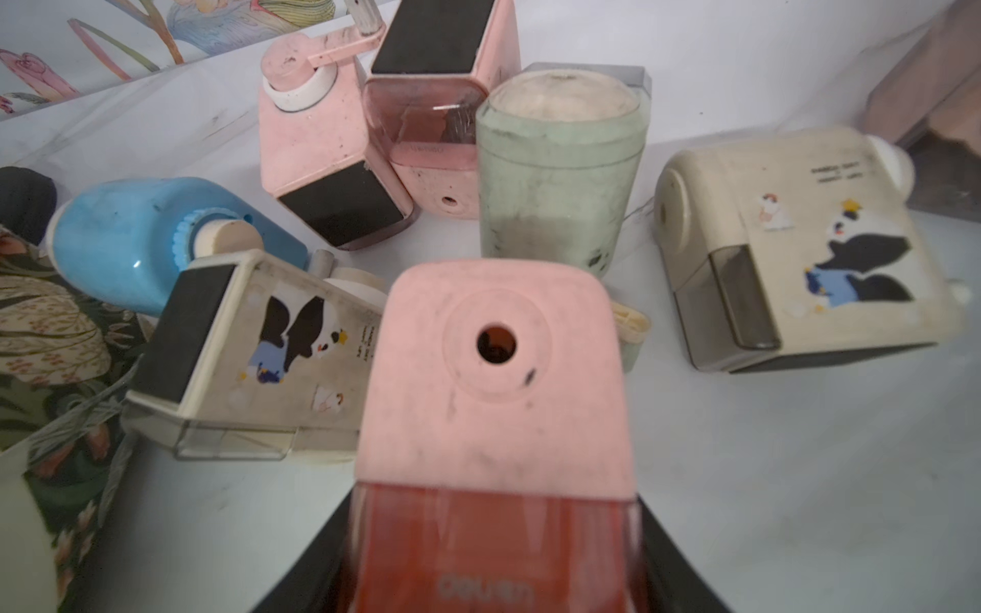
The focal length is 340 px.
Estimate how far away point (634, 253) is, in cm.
16.7
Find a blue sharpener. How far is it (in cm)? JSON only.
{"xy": [133, 239], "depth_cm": 13.4}
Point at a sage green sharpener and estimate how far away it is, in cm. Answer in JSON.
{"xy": [557, 175], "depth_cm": 10.5}
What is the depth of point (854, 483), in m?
0.12
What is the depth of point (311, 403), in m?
0.12
